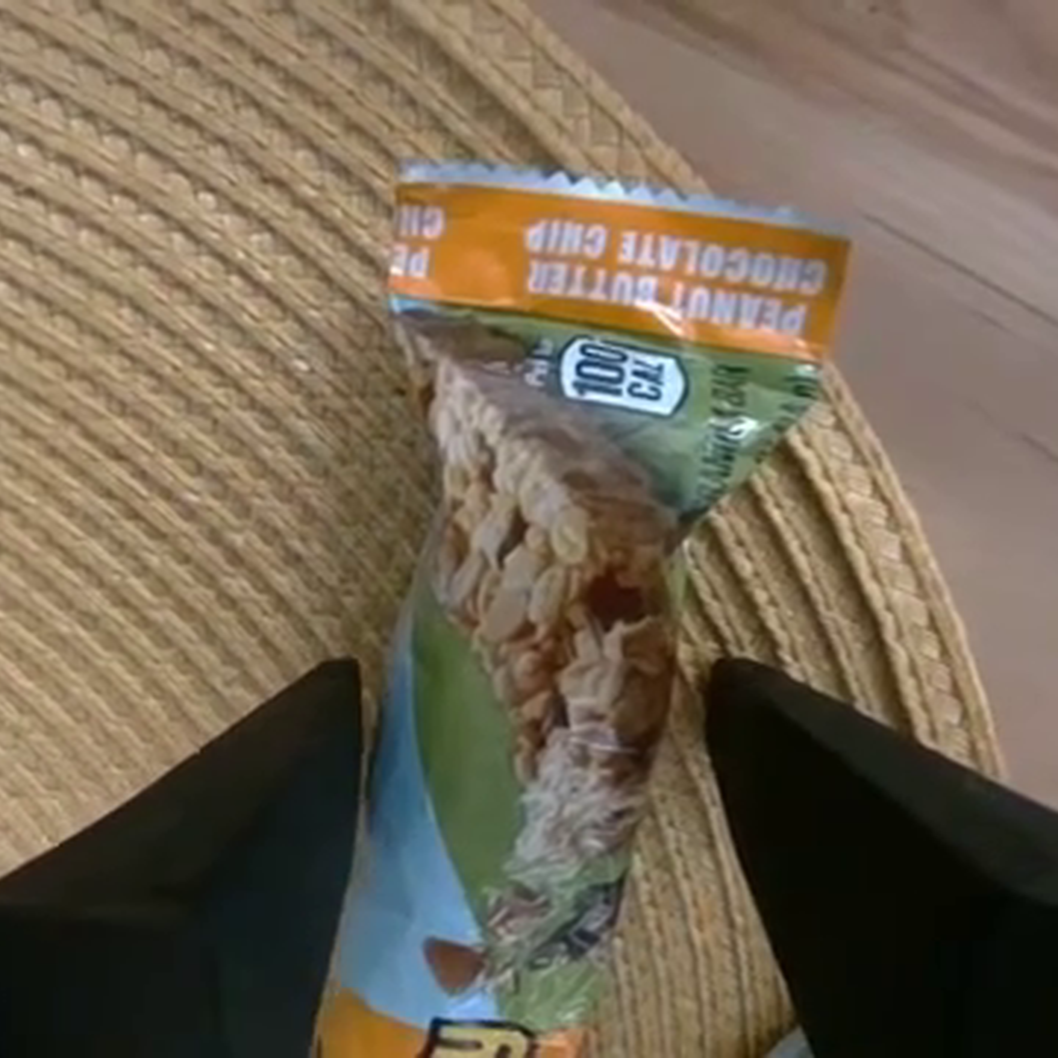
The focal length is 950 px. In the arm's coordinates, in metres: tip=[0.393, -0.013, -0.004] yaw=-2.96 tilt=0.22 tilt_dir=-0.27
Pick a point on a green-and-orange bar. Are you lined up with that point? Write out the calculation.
Green-and-orange bar: at (568, 530)
Where the gripper would land: (539, 693)
Error right in the picture ≈ 0.004 m
Error up in the picture ≈ 0.025 m
Picture right, in the arm's axes = (cos(yaw), sin(yaw)) = (cos(-2.96), sin(-2.96)) = (-0.984, -0.181)
Picture up, in the arm's axes = (-sin(yaw), cos(yaw)) = (0.181, -0.984)
Move = error right × picture right + error up × picture up = 0.004 × (-0.984, -0.181) + 0.025 × (0.181, -0.984) = (0.001, -0.025) m
Goal = tip + move = (0.393, -0.013) + (0.001, -0.025) = (0.394, -0.038) m
Length of the move = √(0.001² + (-0.025)²) = 0.025 m
Lined up (within 0.02 m)? 0.025 ≥ 0.02, so no
